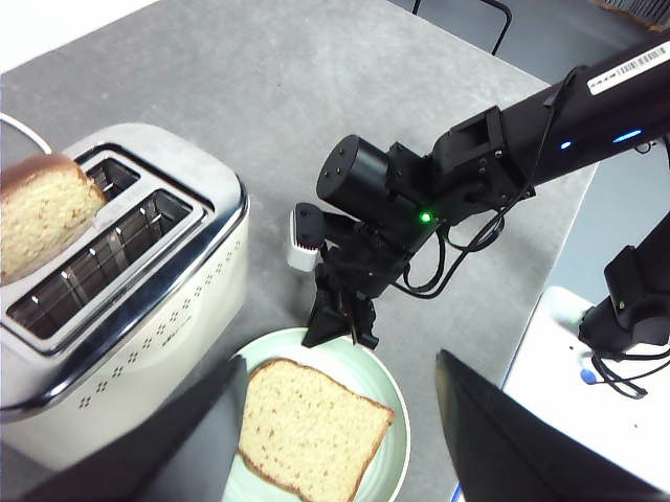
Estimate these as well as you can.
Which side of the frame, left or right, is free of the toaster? Right
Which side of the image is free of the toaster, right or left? Right
